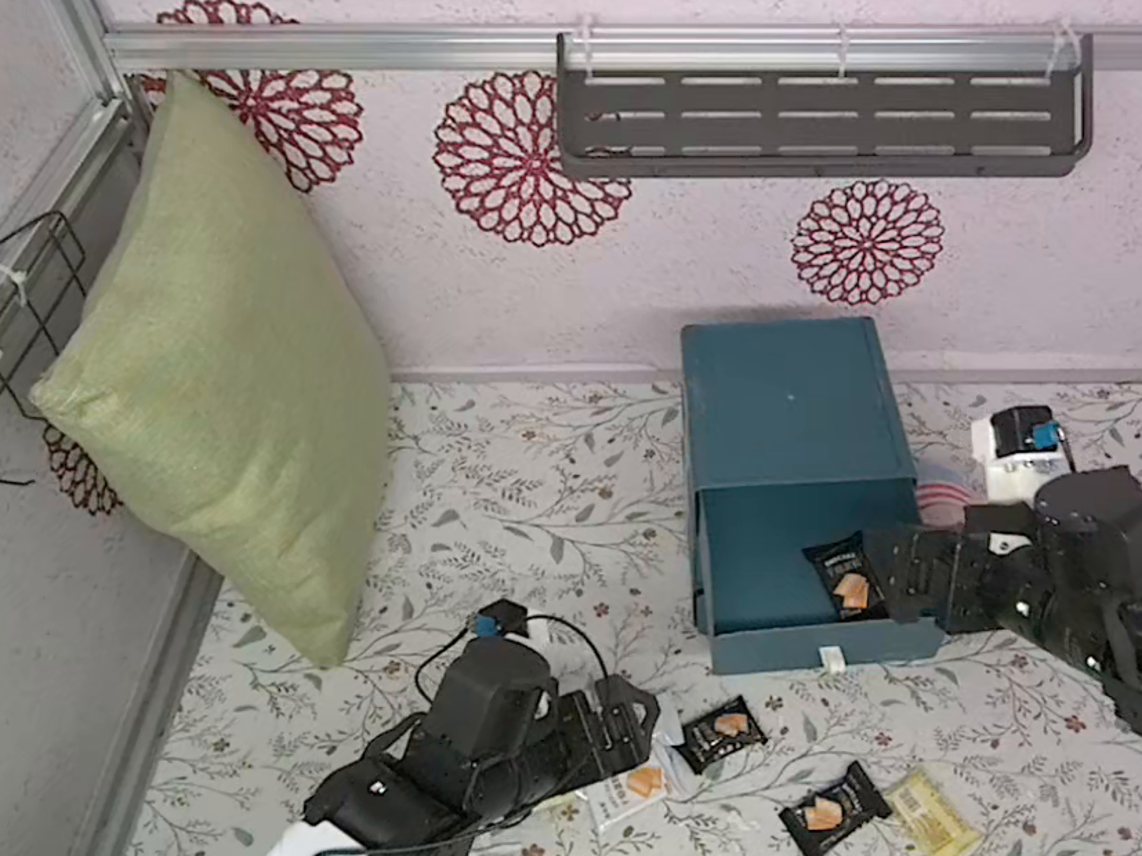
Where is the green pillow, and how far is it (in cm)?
(256, 438), 85.8 cm
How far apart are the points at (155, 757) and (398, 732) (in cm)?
46.2
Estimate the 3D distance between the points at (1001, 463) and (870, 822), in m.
0.391
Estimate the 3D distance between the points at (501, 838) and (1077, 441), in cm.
76.5
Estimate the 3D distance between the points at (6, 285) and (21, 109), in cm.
18.2
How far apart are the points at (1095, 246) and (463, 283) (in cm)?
72.1
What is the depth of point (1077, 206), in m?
1.115
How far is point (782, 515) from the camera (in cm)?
91.9
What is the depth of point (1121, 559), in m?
0.535
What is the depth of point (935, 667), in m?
0.994
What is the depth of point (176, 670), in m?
1.022
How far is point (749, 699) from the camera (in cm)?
96.3
